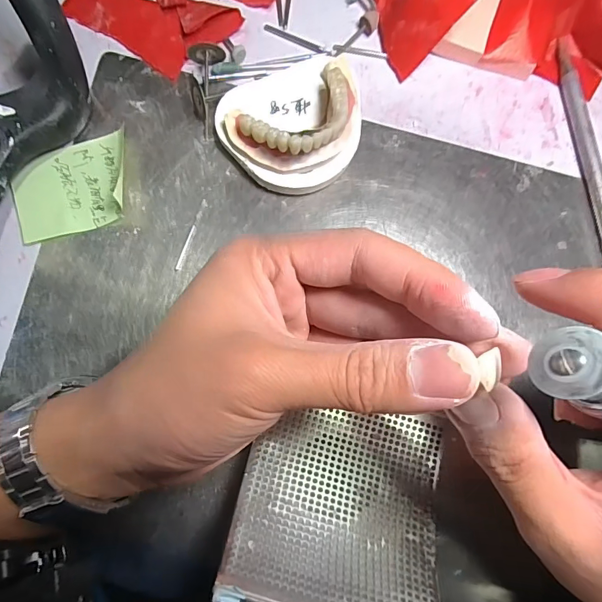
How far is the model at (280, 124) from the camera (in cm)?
20.7
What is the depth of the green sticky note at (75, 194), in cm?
22.6
